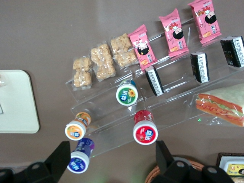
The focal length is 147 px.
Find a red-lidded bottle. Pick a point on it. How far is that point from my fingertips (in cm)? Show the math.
Where the fingertips would meet: pixel (114, 142), depth: about 15.5 cm
Red-lidded bottle: pixel (144, 131), depth: about 32.5 cm
Forward = object depth - fingertip depth = 32.5 - 15.5 = 17.0 cm
Right of the fingertips: about 5.7 cm
Down from the fingertips: about 3.4 cm
Total distance = sqrt(forward^2 + right^2 + down^2) = sqrt(17.0^2 + 5.7^2 + 3.4^2) = 18.2 cm
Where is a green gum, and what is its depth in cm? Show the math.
Position in the image: (127, 94)
Edges: (117, 88), (137, 98)
Apparent span = sqrt((137 - 117)^2 + (98 - 88)^2) = 22 px
Actual span: about 5.5 cm
Distance from the camera = focal length * actual span / apparent span = 147 * 5.5 / 22 = 36.8 cm
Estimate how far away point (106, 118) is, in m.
0.568
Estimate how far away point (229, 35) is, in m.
0.464
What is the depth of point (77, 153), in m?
0.362
